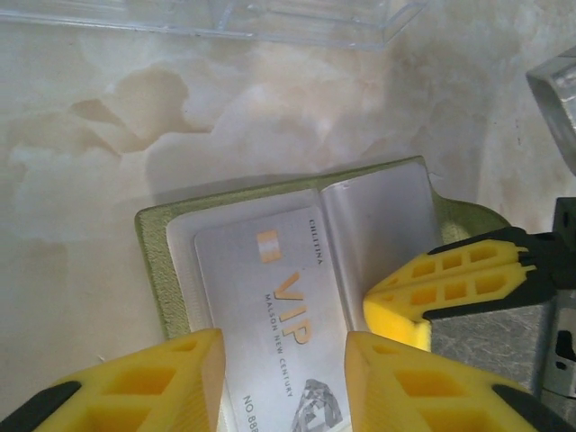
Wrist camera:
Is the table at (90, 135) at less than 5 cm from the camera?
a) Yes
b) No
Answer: b
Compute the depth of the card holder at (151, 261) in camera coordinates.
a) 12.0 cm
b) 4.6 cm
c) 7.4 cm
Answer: a
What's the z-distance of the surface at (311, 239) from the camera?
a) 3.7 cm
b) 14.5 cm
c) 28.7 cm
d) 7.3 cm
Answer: b
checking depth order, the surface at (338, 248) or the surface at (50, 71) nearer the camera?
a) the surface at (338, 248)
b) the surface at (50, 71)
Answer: b
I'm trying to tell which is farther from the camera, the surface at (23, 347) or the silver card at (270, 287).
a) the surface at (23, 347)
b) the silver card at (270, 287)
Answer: b
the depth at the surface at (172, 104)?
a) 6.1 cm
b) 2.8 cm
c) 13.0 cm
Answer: c
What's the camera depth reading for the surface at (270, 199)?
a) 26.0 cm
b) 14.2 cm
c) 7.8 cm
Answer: b
